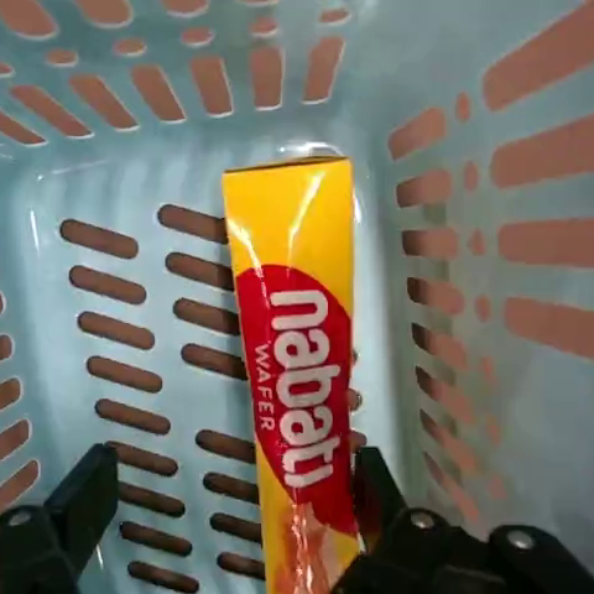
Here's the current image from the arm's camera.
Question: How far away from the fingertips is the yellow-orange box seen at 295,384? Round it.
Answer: Roughly 0.03 meters.

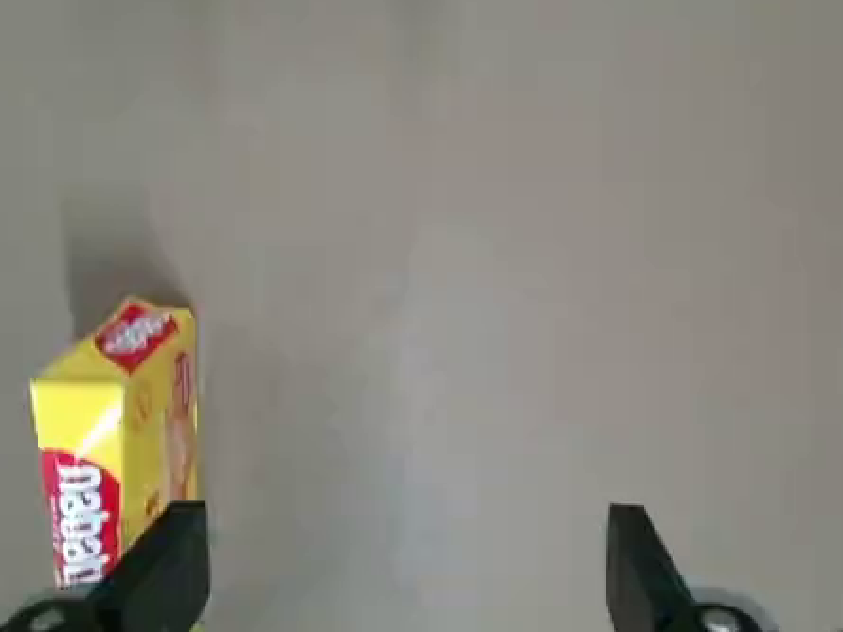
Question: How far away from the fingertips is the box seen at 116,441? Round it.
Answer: Roughly 0.18 meters.

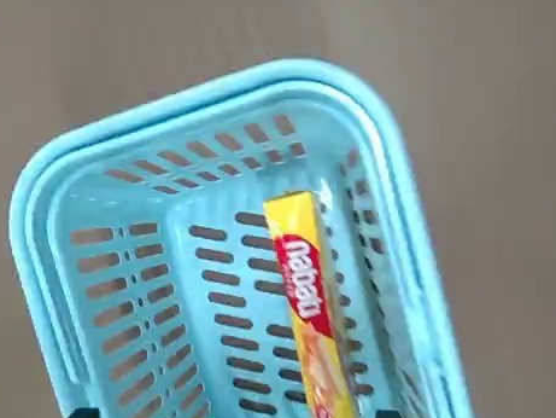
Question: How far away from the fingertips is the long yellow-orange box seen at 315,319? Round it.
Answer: Roughly 0.19 meters.

